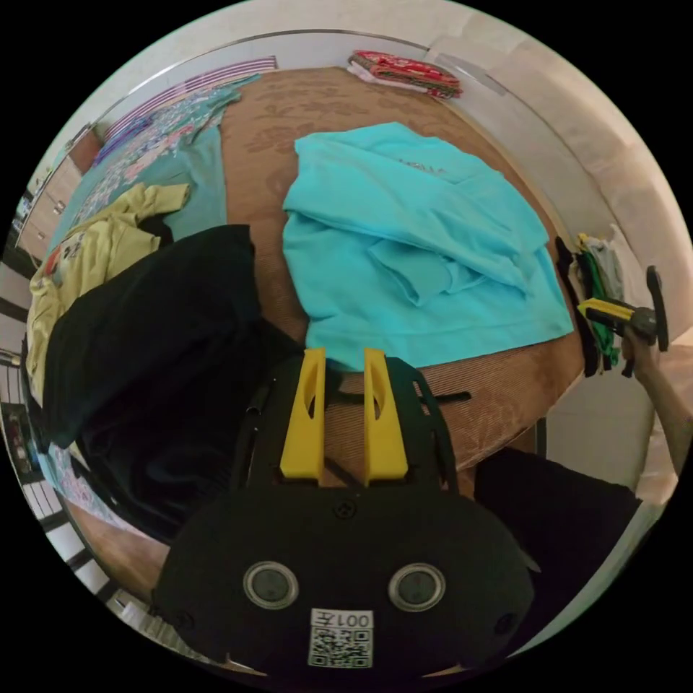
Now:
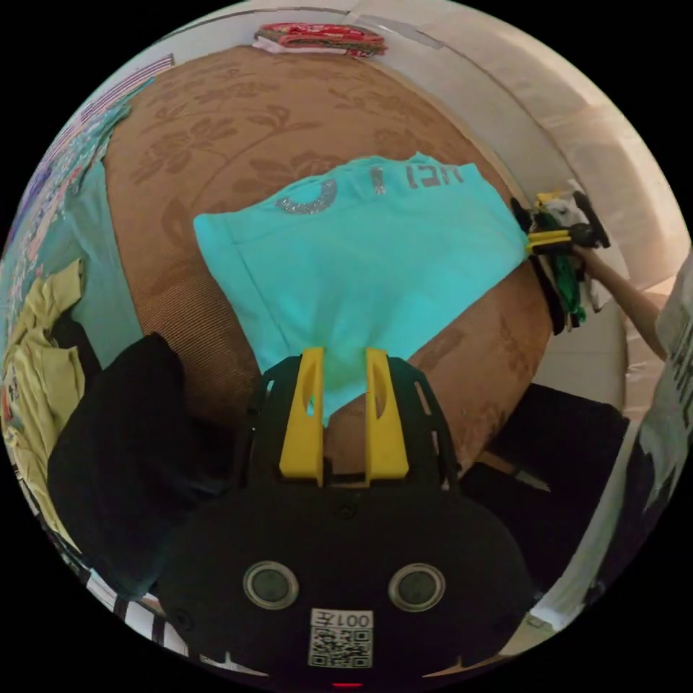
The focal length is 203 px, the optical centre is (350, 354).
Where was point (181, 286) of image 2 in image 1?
[268, 221]
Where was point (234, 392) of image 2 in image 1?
[282, 297]
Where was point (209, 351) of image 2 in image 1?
[274, 265]
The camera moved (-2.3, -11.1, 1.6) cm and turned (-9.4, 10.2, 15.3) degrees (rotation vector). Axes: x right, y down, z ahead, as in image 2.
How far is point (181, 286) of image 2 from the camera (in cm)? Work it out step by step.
Same point in image 1: (268, 221)
Lens distortion: too large to triangulate
Estimated depth ≈ 17.0 cm
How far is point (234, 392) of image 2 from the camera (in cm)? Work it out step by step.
Same point in image 1: (282, 297)
Lens distortion: too large to triangulate
Estimated depth ≈ 18.2 cm
